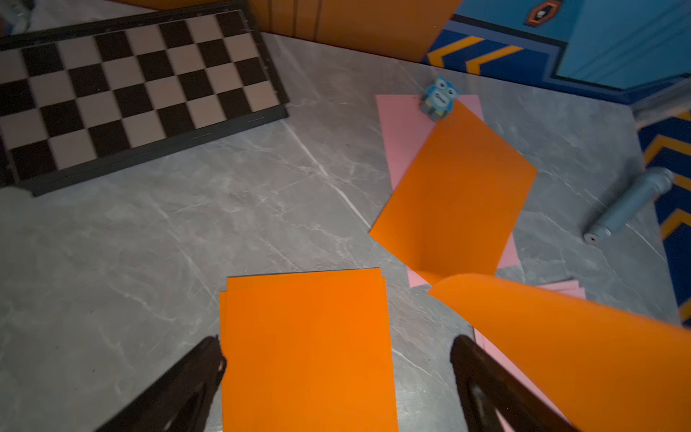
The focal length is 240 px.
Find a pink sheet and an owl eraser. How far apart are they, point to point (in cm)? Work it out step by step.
Pink sheet: at (400, 143), depth ~ 40.1 cm
Owl eraser: at (439, 97), depth ~ 41.3 cm
Gap in the image plane ~ 10.3 cm
Depth gap = 41.3 - 40.1 = 1.2 cm
Straight-line distance = sqrt(gap in the image plane**2 + depth gap**2) = sqrt(10.3**2 + 1.2**2) = 10.4 cm
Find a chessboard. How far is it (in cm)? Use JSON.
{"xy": [138, 94], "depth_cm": 28.8}
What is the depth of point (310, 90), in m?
0.381
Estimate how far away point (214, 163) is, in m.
0.330
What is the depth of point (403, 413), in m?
0.327
